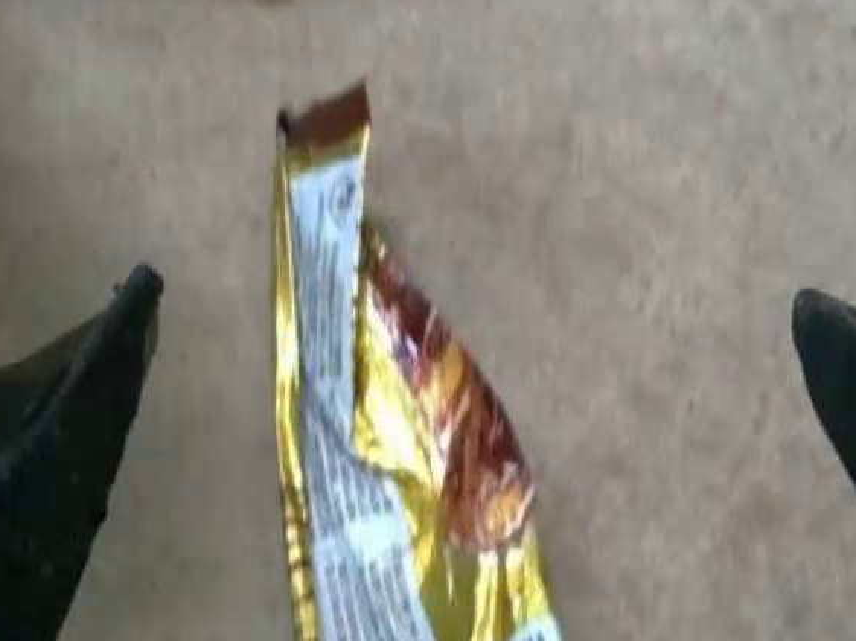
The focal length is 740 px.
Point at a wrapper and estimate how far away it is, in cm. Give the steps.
Location: (405, 494)
Endpoints: (279, 463), (513, 435)
Apparent span = sqrt((513 - 279)^2 + (463 - 435)^2) = 236 px
Actual span ≈ 7.1 cm
Distance from the camera = focal length * actual span / apparent span = 740 * 7.1 / 236 = 22.3 cm
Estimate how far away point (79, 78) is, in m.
0.290
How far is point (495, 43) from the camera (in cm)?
32.2
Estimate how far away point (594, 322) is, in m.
0.265
